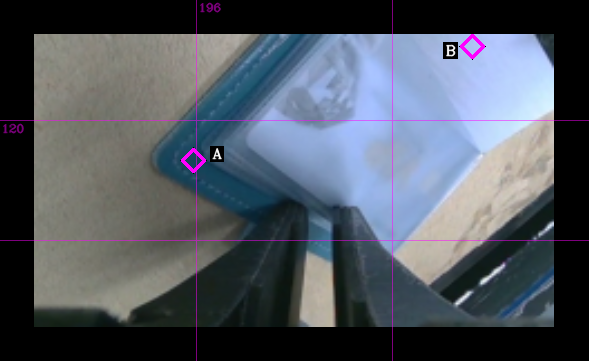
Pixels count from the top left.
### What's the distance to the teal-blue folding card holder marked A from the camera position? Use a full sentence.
From the look of it, the teal-blue folding card holder marked A is 12.2cm from the camera.

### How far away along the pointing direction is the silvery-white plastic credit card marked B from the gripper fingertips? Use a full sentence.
Projected onto the approach axis, the distance from the fingertips to the silvery-white plastic credit card marked B comes to 2.5cm.

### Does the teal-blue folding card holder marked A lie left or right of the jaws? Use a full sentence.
The teal-blue folding card holder marked A lies to the gripper's left.

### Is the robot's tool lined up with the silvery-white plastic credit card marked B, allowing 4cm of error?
no

